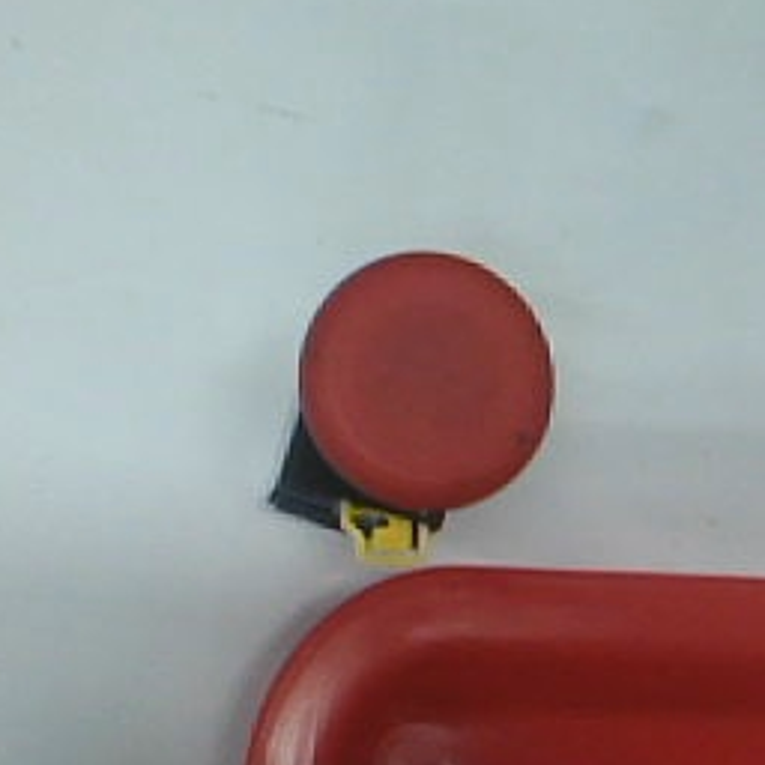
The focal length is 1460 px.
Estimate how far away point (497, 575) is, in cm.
25.9
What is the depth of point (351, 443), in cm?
21.8
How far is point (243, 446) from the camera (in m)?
0.289
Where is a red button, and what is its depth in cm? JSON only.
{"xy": [428, 357], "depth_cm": 22.2}
